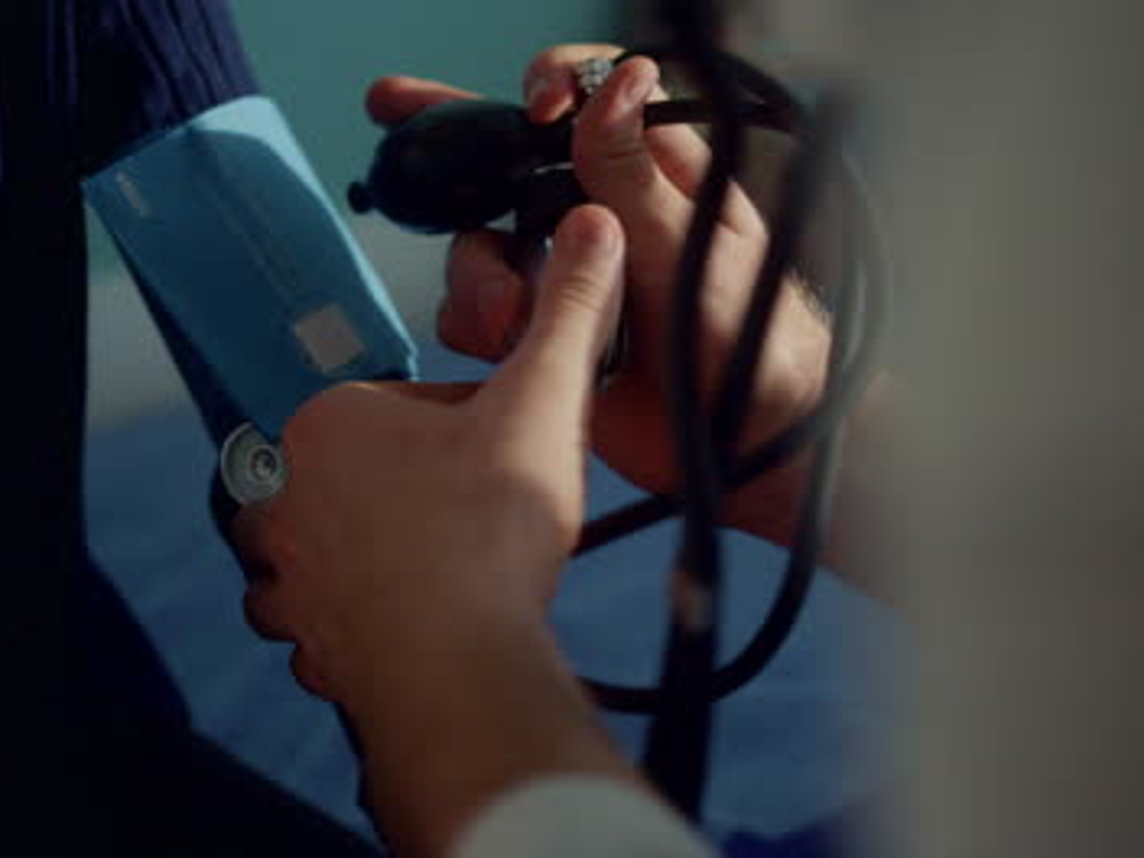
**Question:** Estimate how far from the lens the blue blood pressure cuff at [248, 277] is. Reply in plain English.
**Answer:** Around 21.4 inches.

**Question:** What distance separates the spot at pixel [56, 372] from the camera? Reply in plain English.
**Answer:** It's roughly 21.8 inches from the lens.

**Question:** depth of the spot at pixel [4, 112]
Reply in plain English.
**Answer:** That's 20.6 inches.

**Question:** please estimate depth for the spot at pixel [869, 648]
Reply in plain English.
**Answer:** Its depth is about 30.8 inches.

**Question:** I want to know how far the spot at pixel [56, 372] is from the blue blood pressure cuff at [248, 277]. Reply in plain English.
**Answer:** Looks like 3.4 inches.

